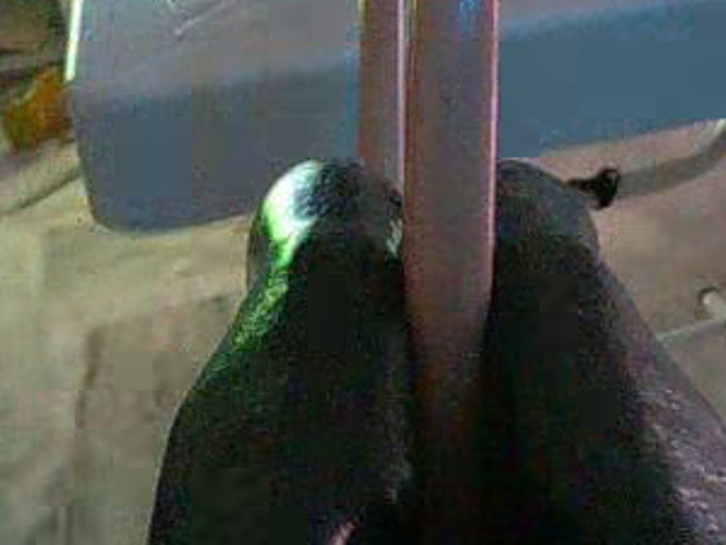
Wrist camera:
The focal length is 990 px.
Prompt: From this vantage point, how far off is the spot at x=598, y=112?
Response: 28.8 centimetres

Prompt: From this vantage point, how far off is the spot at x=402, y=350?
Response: 6.8 centimetres

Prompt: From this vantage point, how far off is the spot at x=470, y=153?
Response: 7.0 centimetres

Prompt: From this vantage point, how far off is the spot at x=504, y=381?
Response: 6.7 centimetres

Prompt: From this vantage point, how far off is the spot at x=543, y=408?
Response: 6.4 centimetres

